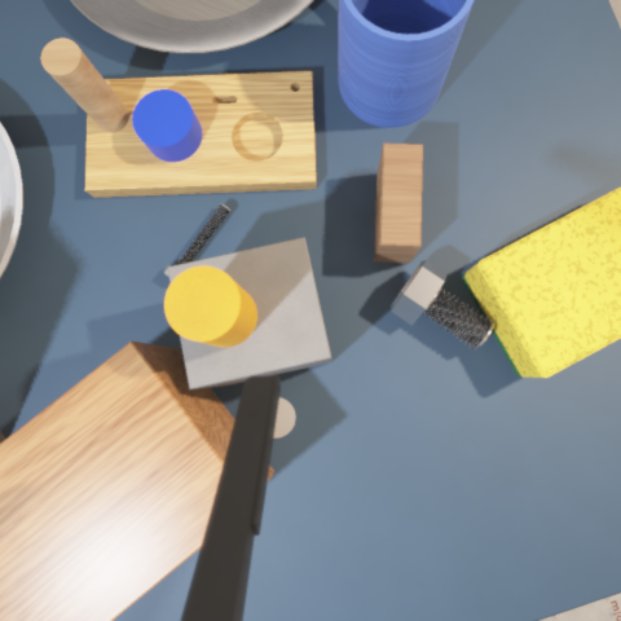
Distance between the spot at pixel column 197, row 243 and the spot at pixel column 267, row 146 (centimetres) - 7 centimeters
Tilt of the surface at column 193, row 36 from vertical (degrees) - 67 deg
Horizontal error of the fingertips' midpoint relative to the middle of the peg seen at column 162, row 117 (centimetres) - 19 centimeters
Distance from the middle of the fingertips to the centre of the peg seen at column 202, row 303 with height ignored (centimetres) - 9 centimeters
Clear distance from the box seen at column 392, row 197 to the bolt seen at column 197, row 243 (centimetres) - 9 centimeters
